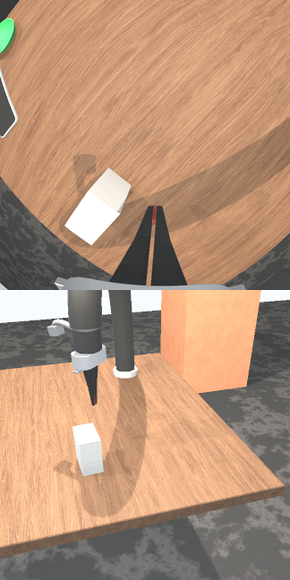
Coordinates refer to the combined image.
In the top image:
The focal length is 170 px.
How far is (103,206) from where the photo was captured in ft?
0.65

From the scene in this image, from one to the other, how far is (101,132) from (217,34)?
24.7cm

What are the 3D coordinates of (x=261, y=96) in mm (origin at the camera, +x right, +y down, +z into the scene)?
(193, -82, 234)

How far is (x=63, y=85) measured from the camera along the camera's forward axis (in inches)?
10.37

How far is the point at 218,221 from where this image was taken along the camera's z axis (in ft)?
0.94

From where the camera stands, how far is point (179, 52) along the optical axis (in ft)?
0.78

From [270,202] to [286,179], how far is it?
2.17 inches

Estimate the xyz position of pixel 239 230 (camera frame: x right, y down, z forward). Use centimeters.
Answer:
(18.9, 17.7, 28.7)

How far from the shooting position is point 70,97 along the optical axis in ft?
0.87

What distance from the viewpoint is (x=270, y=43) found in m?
0.21

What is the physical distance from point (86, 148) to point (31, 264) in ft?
7.64

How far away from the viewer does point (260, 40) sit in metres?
0.21

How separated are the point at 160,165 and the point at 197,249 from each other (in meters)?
0.20

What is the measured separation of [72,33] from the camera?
0.800 ft

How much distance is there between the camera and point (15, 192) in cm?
32.2

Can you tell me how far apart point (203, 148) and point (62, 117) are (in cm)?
24.1

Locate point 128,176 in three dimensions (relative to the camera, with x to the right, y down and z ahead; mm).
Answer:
(-27, 51, 283)
